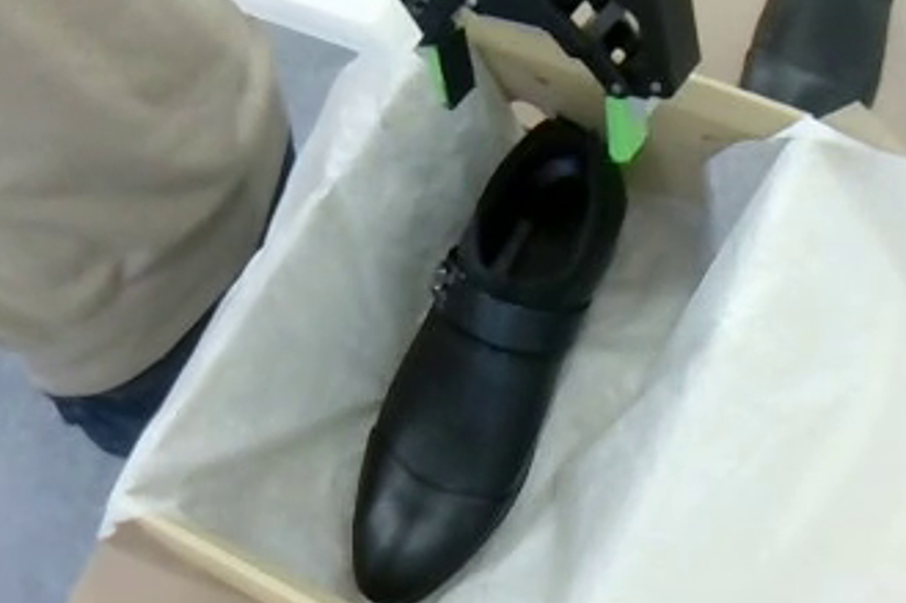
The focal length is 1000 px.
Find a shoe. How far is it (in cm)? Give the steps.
Pixel: (494, 356)
Opposite edges: (414, 338), (552, 393)
Size in the image = √((552 - 414)² + (393 - 338)²) = 149 px
Actual size ≈ 7.5 cm
Depth = focal length × actual size / size in the image = 1000 × 7.5 / 149 = 50.3 cm
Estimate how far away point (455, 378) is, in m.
0.492
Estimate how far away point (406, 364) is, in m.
0.514
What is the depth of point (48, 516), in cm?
163.3
